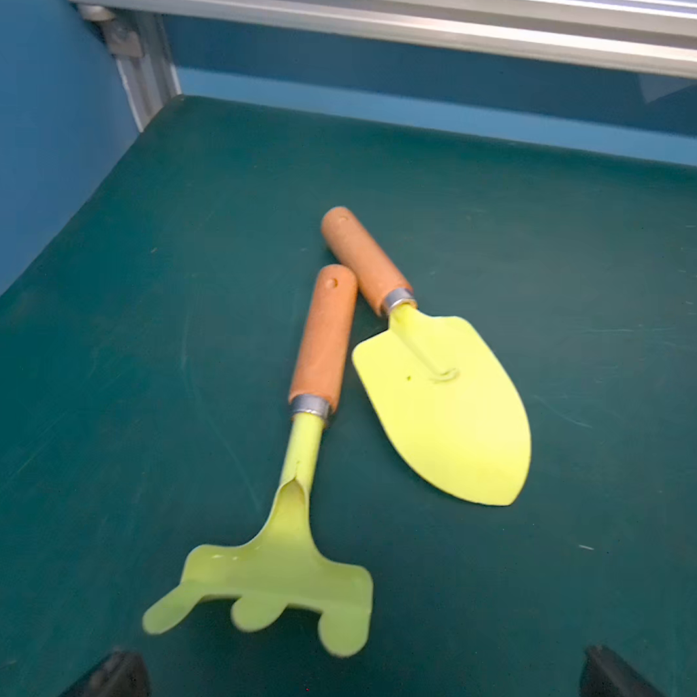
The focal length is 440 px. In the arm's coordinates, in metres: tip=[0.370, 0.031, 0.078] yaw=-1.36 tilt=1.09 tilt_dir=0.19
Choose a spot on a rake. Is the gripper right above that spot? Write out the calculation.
Rake: at (289, 543)
Where the gripper would land: (357, 684)
Error right in the picture ≈ -0.026 m
Error up in the picture ≈ 0.041 m
Picture right, in the arm's axes = (cos(yaw), sin(yaw)) = (cos(-1.36), sin(-1.36)) = (0.209, -0.978)
Picture up, in the arm's axes = (-sin(yaw), cos(yaw)) = (0.978, 0.209)
Move = error right × picture right + error up × picture up = -0.026 × (0.209, -0.978) + 0.041 × (0.978, 0.209) = (0.035, 0.034) m
New position = tip + move = (0.370, 0.031) + (0.035, 0.034) = (0.405, 0.065) m
Length of the move = √(0.035² + 0.034²) = 0.049 m
Lined up (within 0.02 m)? 0.049 ≥ 0.02, so no
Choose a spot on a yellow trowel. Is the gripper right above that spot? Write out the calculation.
Yellow trowel: at (444, 401)
Where the gripper would land: (357, 684)
Error right in the picture ≈ 0.039 m
Error up in the picture ≈ 0.102 m
Picture right, in the arm's axes = (cos(yaw), sin(yaw)) = (cos(-1.36), sin(-1.36)) = (0.209, -0.978)
Picture up, in the arm's axes = (-sin(yaw), cos(yaw)) = (0.978, 0.209)
Move = error right × picture right + error up × picture up = 0.039 × (0.209, -0.978) + 0.102 × (0.978, 0.209) = (0.108, -0.017) m
New position = tip + move = (0.370, 0.031) + (0.108, -0.017) = (0.478, 0.014) m
Length of the move = √(0.108² + (-0.017)²) = 0.109 m
Lined up (within 0.02 m)? 0.109 ≥ 0.02, so no
